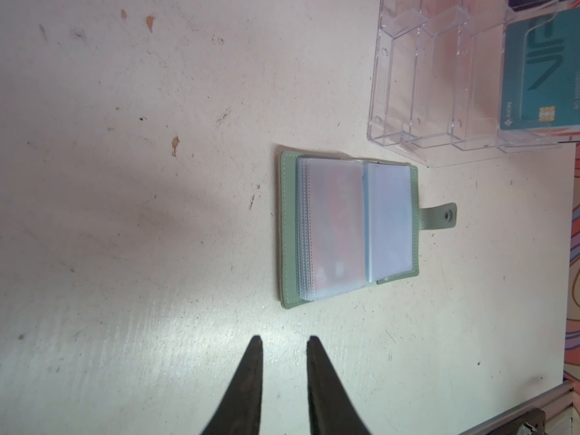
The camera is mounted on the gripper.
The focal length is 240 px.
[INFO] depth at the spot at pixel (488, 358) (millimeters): 343
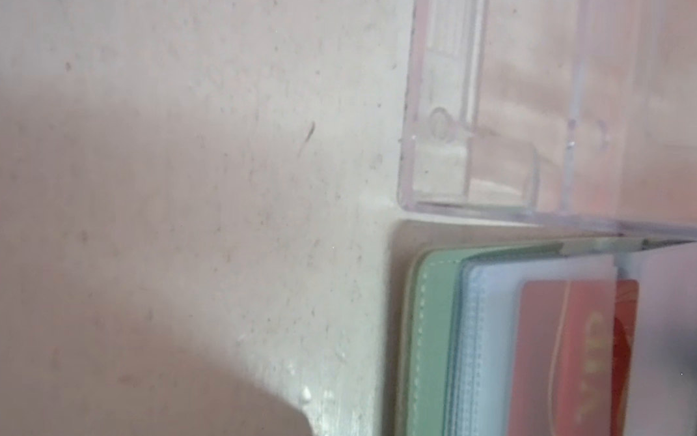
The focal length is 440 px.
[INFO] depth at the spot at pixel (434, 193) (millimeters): 109
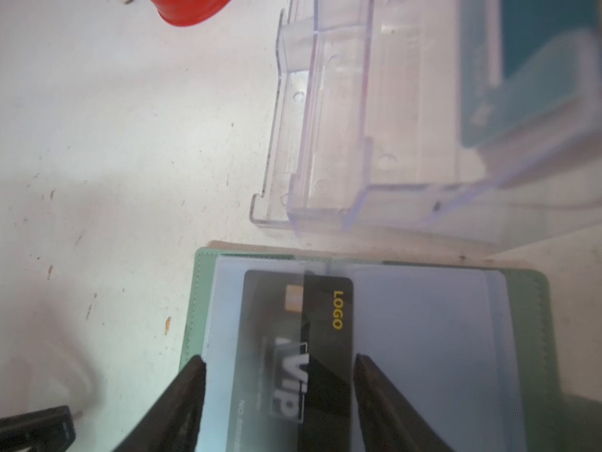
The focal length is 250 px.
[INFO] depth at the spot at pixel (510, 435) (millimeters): 101
